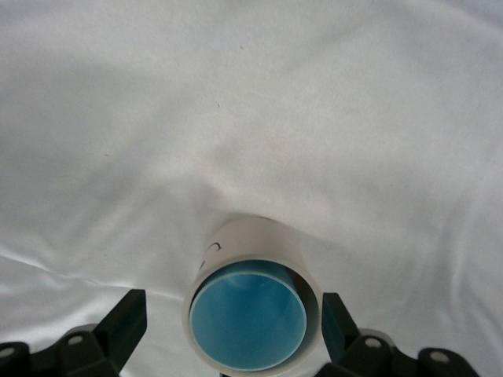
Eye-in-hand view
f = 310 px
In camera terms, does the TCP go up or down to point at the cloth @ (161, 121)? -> Looks like up.
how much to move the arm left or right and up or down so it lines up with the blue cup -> The move is 0.001 m to the right and 0.038 m down.
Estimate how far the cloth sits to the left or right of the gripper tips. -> Best guess: 0.061 m to the left.
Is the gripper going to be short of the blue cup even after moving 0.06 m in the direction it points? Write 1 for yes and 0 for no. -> 0
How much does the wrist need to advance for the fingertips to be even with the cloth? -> Approx. 0.079 m.
